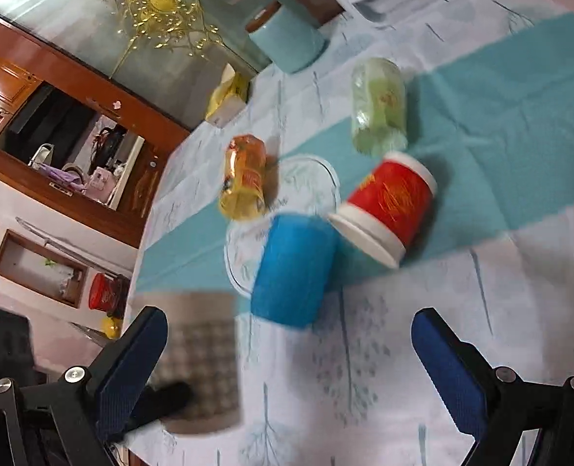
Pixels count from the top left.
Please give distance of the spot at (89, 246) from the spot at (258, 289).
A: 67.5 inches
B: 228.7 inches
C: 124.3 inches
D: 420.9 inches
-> A
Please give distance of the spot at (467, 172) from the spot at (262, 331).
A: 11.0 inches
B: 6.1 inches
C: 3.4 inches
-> A
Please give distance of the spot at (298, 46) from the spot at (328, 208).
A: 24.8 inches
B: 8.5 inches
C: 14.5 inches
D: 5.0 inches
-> C
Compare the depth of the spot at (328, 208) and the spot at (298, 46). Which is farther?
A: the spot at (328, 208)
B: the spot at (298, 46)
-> B
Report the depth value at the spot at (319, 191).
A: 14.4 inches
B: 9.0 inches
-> A
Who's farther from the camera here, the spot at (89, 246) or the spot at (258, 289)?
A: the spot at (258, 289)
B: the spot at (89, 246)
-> B
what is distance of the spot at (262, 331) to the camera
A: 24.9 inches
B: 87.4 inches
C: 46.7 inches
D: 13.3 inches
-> D
